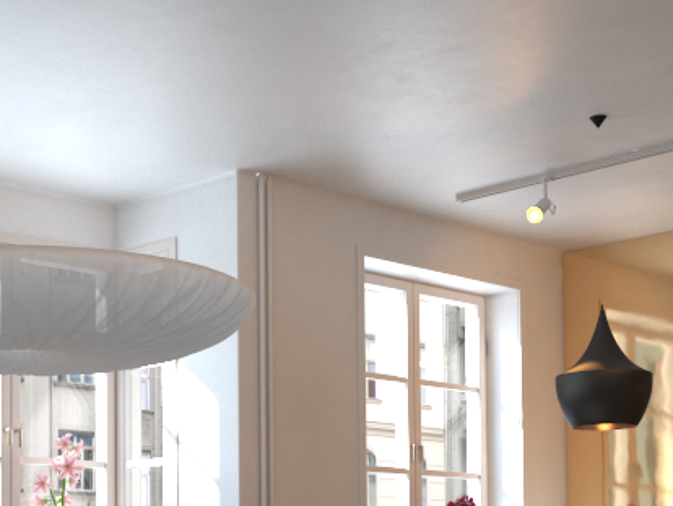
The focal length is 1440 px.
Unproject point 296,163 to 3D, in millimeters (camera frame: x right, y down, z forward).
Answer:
(-202, -431, 7273)

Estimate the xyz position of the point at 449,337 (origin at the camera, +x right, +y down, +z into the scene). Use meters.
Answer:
(4.31, 3.27, 56.30)

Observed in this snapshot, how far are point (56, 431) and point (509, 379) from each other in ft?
157

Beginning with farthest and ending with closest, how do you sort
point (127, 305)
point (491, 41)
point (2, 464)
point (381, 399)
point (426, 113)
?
1. point (381, 399)
2. point (2, 464)
3. point (426, 113)
4. point (491, 41)
5. point (127, 305)

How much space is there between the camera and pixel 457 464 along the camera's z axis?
54827 mm

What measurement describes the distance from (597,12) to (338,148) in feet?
5.90

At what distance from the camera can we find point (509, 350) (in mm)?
8958

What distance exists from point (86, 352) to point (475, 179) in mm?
3694

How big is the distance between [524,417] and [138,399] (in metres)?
25.4

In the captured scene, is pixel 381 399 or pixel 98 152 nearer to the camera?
pixel 98 152

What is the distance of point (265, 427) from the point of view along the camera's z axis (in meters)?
7.14

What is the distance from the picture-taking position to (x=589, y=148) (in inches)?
284

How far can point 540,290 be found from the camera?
9.17 m

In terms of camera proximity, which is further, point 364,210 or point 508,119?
point 364,210

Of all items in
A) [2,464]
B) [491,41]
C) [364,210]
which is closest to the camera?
[491,41]

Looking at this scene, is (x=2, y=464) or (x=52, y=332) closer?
(x=52, y=332)

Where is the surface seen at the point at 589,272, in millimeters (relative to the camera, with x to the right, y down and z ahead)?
(1548, 140, 9245)

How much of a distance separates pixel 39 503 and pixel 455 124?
2.73 m

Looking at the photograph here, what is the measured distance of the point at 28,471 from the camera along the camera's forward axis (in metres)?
54.2

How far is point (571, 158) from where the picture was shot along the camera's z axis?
7.37 meters

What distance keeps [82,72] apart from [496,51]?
5.35 feet

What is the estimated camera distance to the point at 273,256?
7431 mm

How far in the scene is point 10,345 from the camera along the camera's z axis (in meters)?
4.17
